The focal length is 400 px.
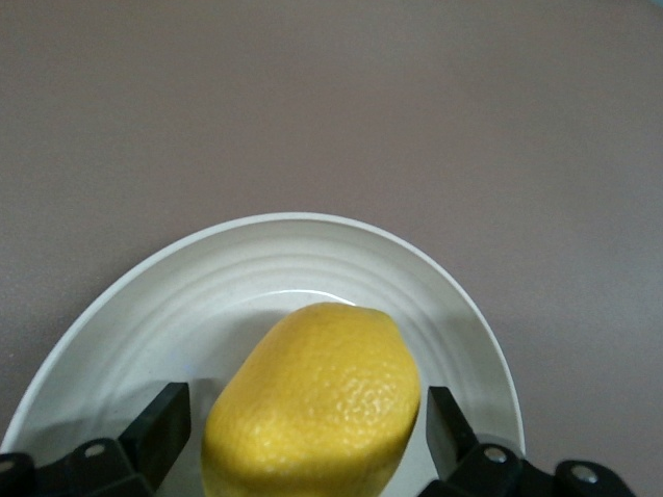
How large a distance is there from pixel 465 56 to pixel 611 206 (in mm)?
143

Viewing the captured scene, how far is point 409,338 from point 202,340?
0.091 metres

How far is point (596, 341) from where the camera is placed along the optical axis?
0.243 meters

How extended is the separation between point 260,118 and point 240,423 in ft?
0.443

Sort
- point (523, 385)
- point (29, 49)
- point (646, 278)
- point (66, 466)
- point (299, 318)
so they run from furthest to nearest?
1. point (646, 278)
2. point (523, 385)
3. point (29, 49)
4. point (299, 318)
5. point (66, 466)

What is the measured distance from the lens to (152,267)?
138mm

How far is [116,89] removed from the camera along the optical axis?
6.66 inches

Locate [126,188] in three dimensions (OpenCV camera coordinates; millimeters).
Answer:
(-83, -24, 163)

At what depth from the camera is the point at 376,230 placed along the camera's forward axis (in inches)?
6.68

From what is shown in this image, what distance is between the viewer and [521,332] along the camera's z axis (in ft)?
0.732

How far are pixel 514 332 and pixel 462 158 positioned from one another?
0.102m

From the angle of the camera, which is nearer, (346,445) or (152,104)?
(346,445)

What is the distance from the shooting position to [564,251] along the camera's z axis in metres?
0.247

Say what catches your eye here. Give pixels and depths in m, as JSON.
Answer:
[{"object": "dimpled lemon", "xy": [315, 406], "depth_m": 0.115}, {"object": "ridged cream plate", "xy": [311, 260], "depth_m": 0.172}]

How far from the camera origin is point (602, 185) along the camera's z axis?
0.272 m

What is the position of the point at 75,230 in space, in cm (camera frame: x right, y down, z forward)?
(-9.8, -0.7, 15.4)

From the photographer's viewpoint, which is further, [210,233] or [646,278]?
[646,278]

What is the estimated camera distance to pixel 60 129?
15.9cm
